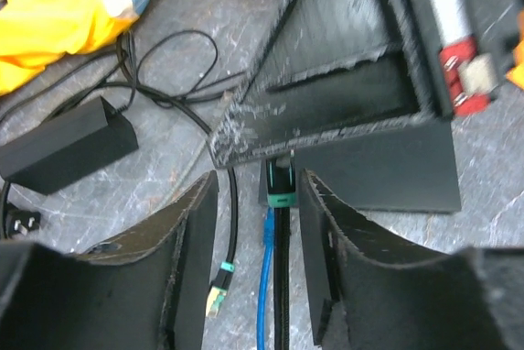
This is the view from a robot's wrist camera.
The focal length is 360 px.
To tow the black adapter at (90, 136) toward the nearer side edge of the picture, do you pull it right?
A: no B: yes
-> A
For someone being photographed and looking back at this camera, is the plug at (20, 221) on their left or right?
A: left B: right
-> B
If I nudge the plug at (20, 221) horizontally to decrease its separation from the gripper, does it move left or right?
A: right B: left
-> A
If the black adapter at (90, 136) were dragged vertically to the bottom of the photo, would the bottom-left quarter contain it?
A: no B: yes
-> B
